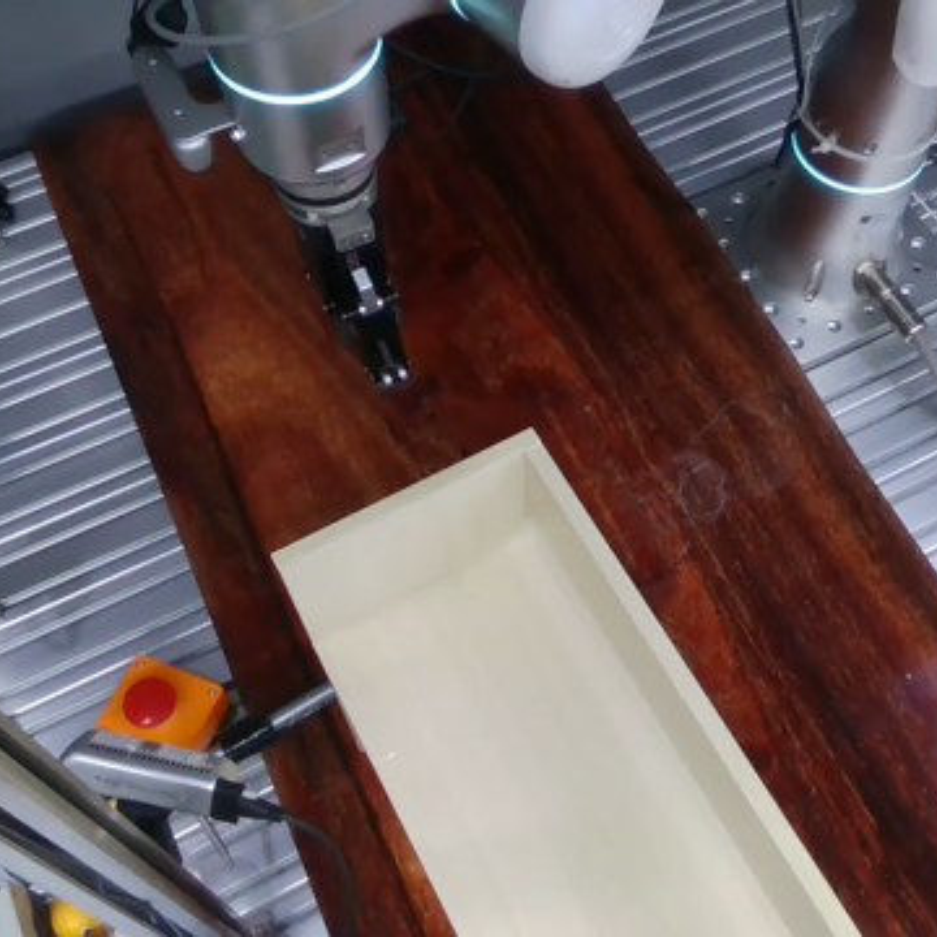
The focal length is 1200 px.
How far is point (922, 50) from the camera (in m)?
0.926
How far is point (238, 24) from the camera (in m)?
0.636
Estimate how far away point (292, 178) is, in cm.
74.0
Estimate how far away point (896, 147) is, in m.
1.031
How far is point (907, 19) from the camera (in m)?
0.898
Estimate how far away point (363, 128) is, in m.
0.727
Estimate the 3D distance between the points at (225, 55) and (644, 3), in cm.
23.2
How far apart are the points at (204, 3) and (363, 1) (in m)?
0.084
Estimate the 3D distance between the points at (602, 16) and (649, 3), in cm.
3.8
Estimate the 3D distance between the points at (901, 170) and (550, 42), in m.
0.539
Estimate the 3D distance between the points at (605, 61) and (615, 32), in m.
0.017
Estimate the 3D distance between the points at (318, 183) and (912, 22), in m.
0.468
